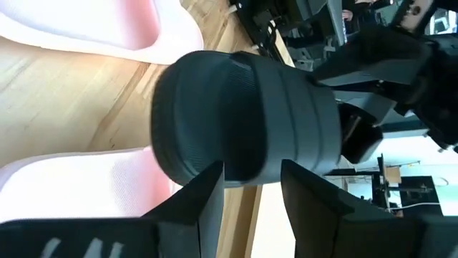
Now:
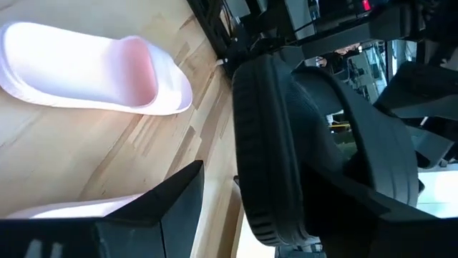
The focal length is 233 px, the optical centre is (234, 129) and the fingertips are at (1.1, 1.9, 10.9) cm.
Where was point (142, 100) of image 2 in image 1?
[145, 43]
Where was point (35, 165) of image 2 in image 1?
[35, 113]
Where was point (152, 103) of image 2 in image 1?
[155, 45]
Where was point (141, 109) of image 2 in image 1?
[145, 53]
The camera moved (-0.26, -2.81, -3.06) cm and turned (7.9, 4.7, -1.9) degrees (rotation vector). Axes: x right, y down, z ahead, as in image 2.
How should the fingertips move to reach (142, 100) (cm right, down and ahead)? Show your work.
Same point in image 1: (145, 43)
Lens distortion: small
With the camera's turn undone = (145, 43) rotated by (-7.9, -4.7, 1.9) degrees = (129, 73)
Disparity in y = 73 − 100 = -27 px
Pixels from centre = 73 − 129 = -56 px
Depth = (focal length × move down − pixels from centre × move ahead) ÷ disparity = (233 × (-2.81) − (-56) × (-3.06)) ÷ (-27) = (-654.73 − 171.36) ÷ (-27) = -826.09 ÷ (-27) = 30.6 cm
Right of the camera = (x − centre x) × depth ÷ focal length = (142 − 234) × 30.6 ÷ 233 = -12.1 cm
Down from the camera = (y − centre y) × depth ÷ focal length = (100 − 129) × 30.6 ÷ 233 = -3.8 cm
From the fingertips = (right, down, depth) − fingertips = (-12.1, -3.8, 30.6) − (1.1, 1.9, 10.9) = (-13.2, -5.7, 19.7) cm
If I closed now, would that point be between the fingertips? no
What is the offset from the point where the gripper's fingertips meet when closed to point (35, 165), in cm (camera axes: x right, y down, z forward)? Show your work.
Same point in image 1: (35, 113)
Lens distortion: small
With the camera's turn undone = (35, 113) rotated by (-7.9, -4.7, 1.9) degrees = (0, 138)
Disparity in x = 0 − 35 = -35 px
Pixels from centre = 0 − 234 = -234 px
Depth = (focal length × move right − pixels from centre × move ahead) ÷ disparity = (233 × (-0.26) − (-234) × (-3.06)) ÷ (-35) = (-60.58 − 716.04) ÷ (-35) = -776.62 ÷ (-35) = 22.2 cm
Right of the camera ≈ -19.3 cm
Down from the camera ≈ 3.5 cm
From the fingertips = (right, down, depth) − fingertips = (-19.3, 3.5, 22.2) − (1.1, 1.9, 10.9) = (-20.4, 1.6, 11.3) cm
If I closed now, would that point be between the fingertips? no
